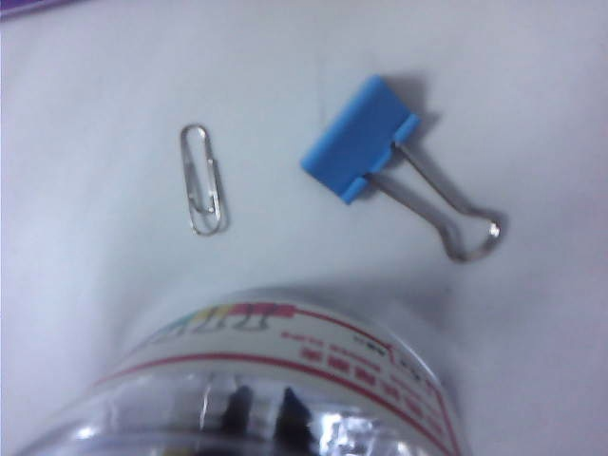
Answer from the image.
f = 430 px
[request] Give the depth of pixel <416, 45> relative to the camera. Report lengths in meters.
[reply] 0.099 m
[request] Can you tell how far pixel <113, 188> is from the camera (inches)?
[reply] 4.5 in
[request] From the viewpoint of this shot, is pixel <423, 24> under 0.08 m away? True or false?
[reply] false
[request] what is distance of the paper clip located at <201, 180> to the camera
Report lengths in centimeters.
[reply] 11.0 cm
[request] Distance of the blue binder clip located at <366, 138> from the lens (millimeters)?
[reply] 97 mm
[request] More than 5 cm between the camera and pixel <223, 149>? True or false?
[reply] true
